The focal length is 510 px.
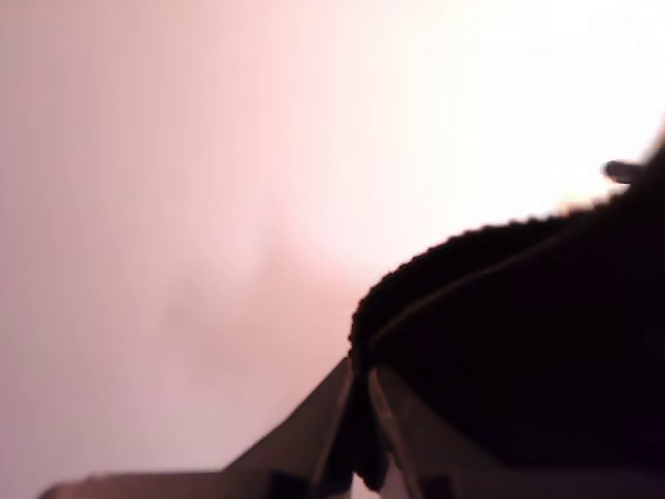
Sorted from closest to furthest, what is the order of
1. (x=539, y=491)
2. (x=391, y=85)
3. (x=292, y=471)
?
(x=539, y=491) < (x=292, y=471) < (x=391, y=85)

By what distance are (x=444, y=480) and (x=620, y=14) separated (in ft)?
2.687

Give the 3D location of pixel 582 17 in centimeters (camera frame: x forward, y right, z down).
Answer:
(67.9, 33.3, -31.0)

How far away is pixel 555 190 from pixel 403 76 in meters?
0.264

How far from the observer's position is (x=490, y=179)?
66.7 centimetres

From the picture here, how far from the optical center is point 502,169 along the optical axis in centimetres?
67.1

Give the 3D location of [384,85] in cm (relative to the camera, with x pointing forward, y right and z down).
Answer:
(61.6, 6.2, -19.7)

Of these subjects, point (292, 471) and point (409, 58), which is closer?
point (292, 471)

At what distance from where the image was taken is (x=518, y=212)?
2.238ft

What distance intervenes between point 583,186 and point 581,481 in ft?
2.365

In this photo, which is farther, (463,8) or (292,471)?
(463,8)

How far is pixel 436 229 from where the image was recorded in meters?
0.651

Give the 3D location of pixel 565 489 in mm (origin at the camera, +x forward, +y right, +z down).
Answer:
(53, 25, 26)

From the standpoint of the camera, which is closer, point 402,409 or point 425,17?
point 402,409

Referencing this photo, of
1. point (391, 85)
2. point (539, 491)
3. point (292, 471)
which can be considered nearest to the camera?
point (539, 491)

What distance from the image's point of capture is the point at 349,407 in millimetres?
109

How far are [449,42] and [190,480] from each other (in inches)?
26.06

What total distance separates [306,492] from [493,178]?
25.48 inches

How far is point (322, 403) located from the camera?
102mm

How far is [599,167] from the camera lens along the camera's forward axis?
702 millimetres

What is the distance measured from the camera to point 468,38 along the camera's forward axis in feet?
2.099

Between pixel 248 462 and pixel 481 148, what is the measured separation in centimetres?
63.4

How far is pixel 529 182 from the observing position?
26.89 inches
